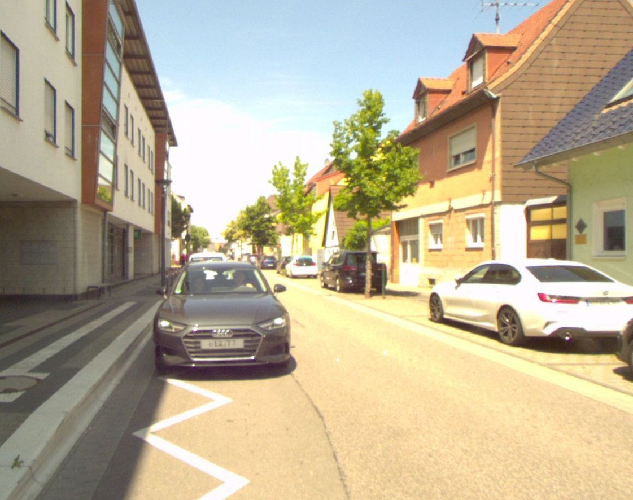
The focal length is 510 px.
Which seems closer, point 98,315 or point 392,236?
point 98,315

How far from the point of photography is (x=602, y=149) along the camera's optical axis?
12887mm

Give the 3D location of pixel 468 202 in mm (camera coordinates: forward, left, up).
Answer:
(20379, -5352, 1723)

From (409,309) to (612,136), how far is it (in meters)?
6.44

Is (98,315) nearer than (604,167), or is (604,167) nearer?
(98,315)

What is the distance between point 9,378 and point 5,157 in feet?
17.1

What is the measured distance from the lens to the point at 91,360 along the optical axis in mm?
6858

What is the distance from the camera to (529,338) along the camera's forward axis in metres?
8.70

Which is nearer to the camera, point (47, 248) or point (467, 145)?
point (47, 248)

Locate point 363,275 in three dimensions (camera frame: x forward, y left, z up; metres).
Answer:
(20.28, -1.57, -0.96)

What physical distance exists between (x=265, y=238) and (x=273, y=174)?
19144mm

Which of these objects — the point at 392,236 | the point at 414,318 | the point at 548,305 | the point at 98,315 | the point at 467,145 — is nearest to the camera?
the point at 548,305

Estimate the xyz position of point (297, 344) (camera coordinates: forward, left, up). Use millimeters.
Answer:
(9323, 423, -1709)

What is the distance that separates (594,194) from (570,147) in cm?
135

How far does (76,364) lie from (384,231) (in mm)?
25832

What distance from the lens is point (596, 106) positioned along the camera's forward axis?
1494 centimetres

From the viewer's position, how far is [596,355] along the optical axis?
9276 mm

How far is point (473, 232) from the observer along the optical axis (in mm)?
20505

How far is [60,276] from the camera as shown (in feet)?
46.4

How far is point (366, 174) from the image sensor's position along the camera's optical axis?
18.0 metres

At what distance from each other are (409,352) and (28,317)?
341 inches

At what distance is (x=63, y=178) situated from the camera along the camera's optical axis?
12.8 metres

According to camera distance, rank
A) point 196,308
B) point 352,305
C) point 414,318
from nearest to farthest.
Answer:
point 196,308 → point 414,318 → point 352,305
